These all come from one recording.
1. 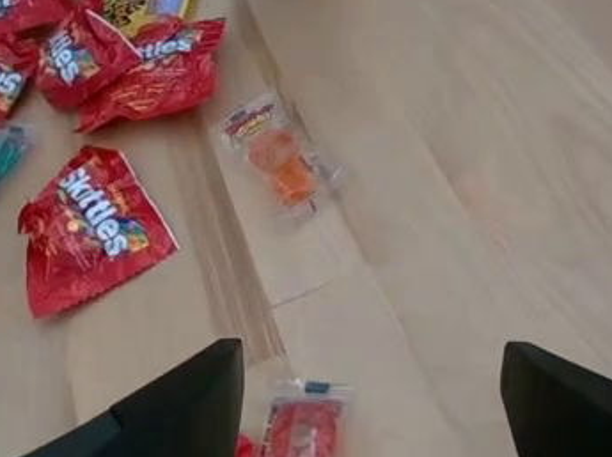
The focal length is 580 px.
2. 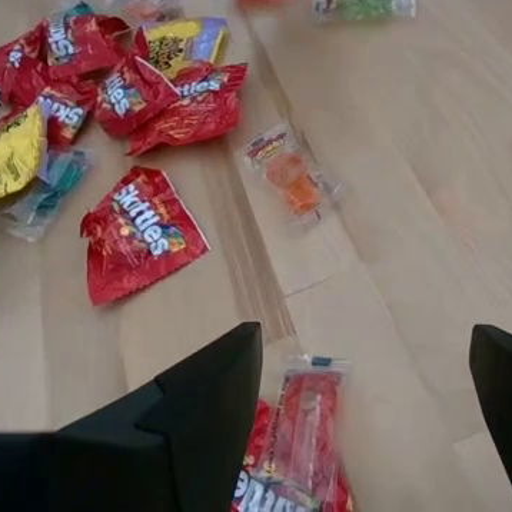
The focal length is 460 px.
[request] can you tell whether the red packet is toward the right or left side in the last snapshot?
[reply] left
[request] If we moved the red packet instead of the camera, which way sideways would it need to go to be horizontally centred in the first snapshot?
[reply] right
